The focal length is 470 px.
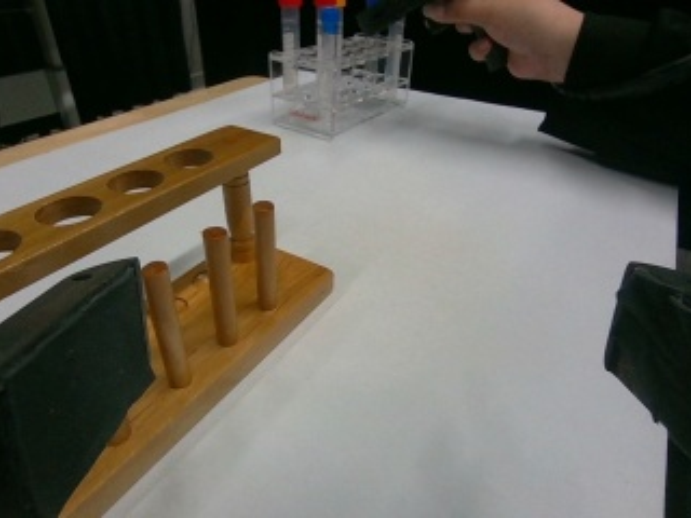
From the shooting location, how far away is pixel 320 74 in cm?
45.5

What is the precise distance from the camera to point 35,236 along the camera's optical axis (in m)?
0.152

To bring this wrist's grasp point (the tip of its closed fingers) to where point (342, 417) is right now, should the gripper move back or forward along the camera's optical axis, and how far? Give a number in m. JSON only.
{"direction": "forward", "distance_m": 0.087}

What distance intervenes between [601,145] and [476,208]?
6.19 inches

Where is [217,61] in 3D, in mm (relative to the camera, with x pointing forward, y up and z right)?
(1483, 631, -411)

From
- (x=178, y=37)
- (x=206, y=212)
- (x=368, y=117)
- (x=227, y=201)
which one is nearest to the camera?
(x=227, y=201)

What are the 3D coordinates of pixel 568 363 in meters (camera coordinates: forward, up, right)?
(0.231, -0.051, 0.109)

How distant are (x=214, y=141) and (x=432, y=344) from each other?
0.486 ft

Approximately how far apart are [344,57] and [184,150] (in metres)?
0.299

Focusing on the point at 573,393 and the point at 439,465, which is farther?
the point at 573,393

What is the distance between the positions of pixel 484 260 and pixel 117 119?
48.1 centimetres

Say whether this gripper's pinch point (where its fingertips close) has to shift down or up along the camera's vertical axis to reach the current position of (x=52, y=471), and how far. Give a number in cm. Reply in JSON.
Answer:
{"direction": "down", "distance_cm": 2.1}

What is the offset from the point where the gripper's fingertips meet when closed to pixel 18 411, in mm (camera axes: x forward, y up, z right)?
(-58, -11, -47)

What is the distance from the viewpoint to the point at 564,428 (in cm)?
20.0

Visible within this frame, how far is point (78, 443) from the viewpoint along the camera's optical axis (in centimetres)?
6.8

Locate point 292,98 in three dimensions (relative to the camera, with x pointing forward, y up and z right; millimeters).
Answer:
(483, 166, -55)

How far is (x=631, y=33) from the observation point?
37.9 centimetres

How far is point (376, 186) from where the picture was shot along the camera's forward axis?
0.387 metres

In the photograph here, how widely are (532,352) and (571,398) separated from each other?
2.9 centimetres

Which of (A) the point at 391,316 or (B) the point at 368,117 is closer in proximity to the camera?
(A) the point at 391,316

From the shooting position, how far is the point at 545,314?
0.859ft

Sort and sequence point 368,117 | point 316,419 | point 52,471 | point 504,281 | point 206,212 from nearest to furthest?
point 52,471 < point 316,419 < point 504,281 < point 206,212 < point 368,117

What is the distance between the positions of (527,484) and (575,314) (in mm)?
116

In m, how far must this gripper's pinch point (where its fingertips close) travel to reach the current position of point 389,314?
0.146

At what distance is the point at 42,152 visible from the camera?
47.7cm

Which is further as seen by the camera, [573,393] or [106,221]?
[573,393]

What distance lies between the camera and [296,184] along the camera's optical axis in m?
0.385
